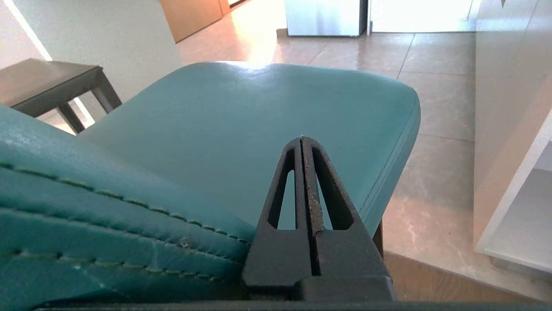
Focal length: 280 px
(1) Looking at this photo, is point column 336, row 43 or point column 435, row 168 farther from where the picture was taken?
Solution: Point column 336, row 43.
(2) whether point column 371, row 43 is farther from the viewer than point column 138, row 16
(Y/N)
Solution: Y.
(3) How much farther from the camera is point column 104, row 15 than point column 494, row 259?
Solution: 35.2 cm.
(4) does the camera sit more than 110 cm from point column 400, row 281
(Y/N)
Solution: N.
